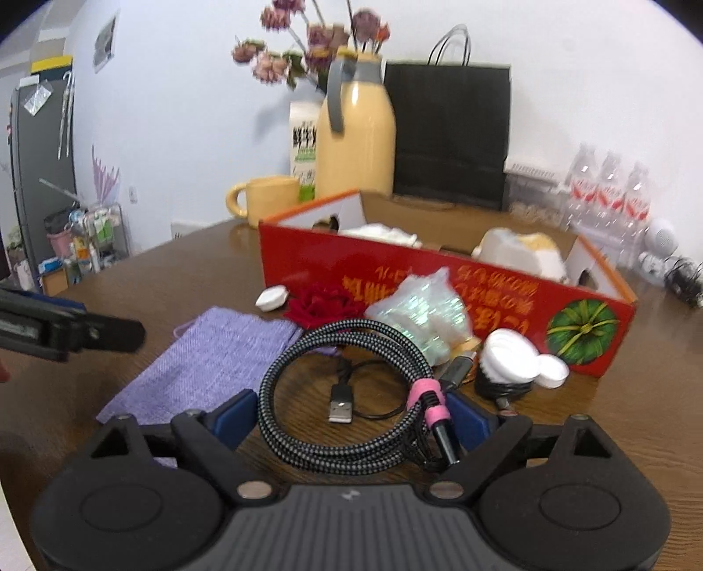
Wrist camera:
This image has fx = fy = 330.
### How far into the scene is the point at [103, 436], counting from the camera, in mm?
about 64 mm

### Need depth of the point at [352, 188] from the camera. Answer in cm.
about 50.1 cm

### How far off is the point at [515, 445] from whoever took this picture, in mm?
about 70 mm

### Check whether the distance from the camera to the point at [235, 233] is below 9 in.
no

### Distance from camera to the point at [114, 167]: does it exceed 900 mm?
yes

